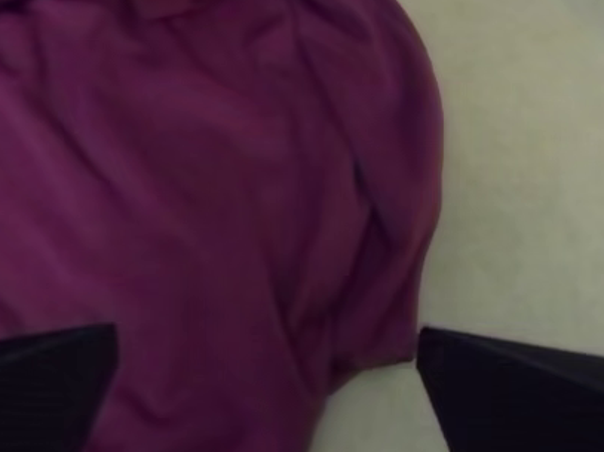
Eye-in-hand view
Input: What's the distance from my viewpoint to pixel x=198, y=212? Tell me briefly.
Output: Roughly 20.3 cm from the viewpoint.
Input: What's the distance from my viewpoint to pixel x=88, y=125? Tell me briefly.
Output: Roughly 21.1 cm from the viewpoint.
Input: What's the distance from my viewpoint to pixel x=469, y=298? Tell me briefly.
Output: Roughly 21.9 cm from the viewpoint.
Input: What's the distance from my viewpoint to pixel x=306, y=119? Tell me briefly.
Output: Roughly 22.5 cm from the viewpoint.
